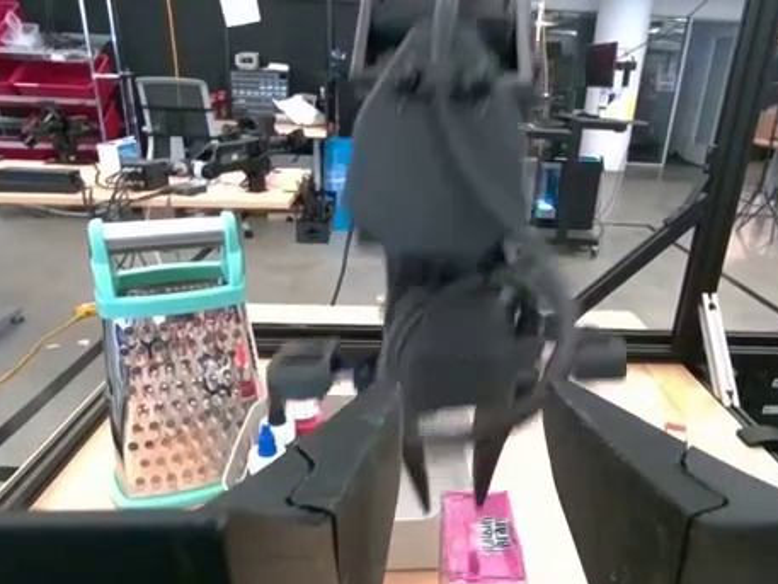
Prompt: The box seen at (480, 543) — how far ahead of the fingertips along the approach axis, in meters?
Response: 0.148 meters or so.

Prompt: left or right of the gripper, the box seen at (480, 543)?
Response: Looks like right.

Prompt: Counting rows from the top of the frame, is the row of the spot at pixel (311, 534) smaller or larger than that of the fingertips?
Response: The row number is larger for the spot at pixel (311, 534).

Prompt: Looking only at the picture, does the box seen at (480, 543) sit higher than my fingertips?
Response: No.

